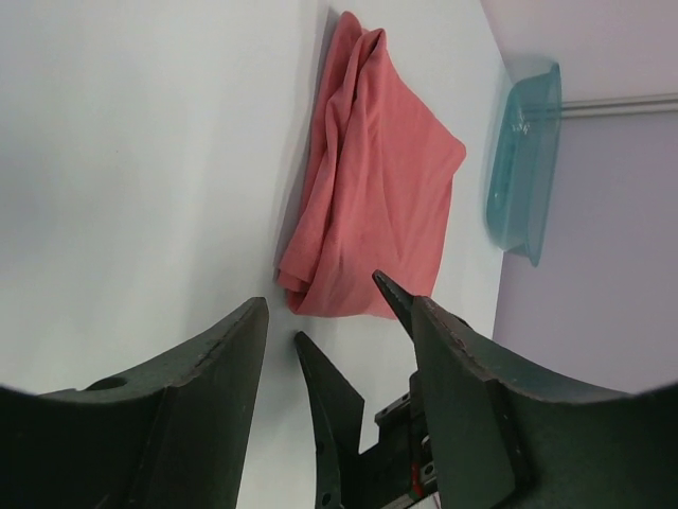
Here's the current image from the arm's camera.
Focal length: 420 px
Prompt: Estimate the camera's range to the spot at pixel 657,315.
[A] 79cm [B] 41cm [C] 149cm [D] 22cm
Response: [A] 79cm

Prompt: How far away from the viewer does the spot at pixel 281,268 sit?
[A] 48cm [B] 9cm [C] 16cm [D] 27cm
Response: [D] 27cm

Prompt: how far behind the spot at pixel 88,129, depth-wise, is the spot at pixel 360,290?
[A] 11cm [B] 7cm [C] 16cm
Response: [C] 16cm

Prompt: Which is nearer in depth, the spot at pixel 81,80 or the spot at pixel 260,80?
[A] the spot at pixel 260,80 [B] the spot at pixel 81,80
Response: [B] the spot at pixel 81,80

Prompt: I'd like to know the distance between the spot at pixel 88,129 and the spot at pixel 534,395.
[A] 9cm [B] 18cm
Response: [B] 18cm

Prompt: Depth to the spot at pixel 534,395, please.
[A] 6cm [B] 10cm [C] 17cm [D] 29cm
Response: [A] 6cm

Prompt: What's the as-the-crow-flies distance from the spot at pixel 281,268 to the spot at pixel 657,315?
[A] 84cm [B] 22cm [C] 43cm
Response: [A] 84cm

